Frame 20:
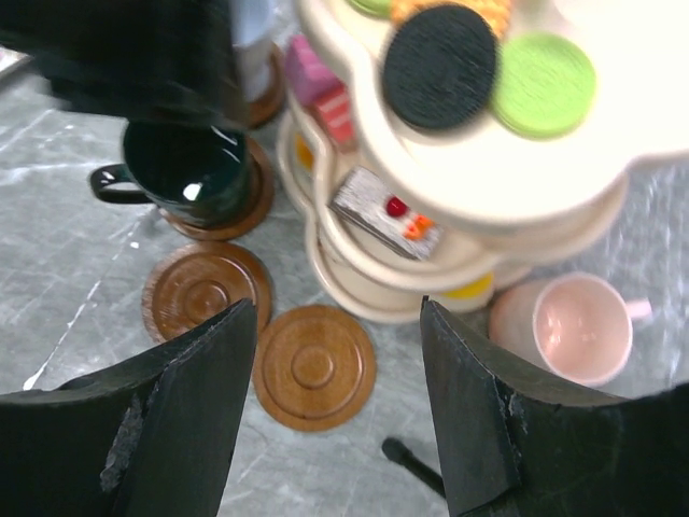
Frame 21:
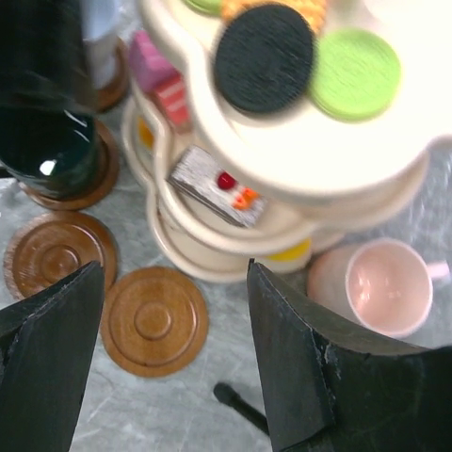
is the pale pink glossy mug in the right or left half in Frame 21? right
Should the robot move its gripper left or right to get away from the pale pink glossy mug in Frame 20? left
